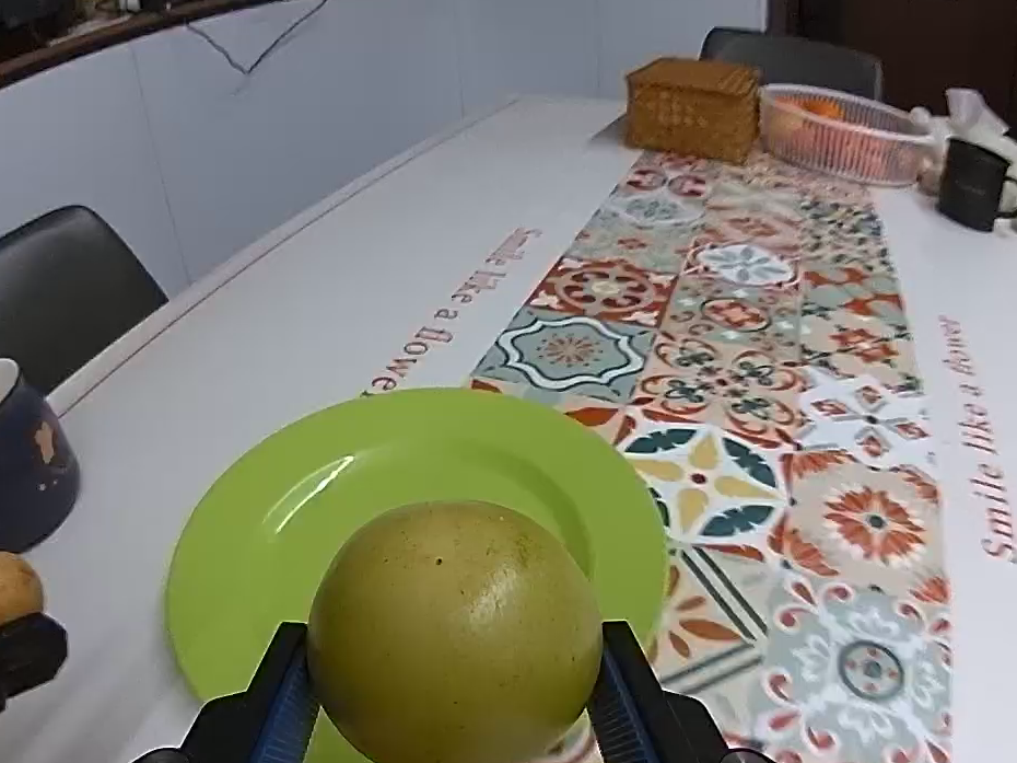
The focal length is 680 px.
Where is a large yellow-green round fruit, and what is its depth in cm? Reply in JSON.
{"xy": [452, 619], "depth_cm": 9.1}
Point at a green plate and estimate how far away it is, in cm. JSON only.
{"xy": [264, 534], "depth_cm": 31.3}
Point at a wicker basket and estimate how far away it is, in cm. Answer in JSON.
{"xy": [682, 104], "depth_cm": 70.7}
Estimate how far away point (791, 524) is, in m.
0.302
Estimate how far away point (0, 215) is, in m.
0.773
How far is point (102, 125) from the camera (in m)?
0.875
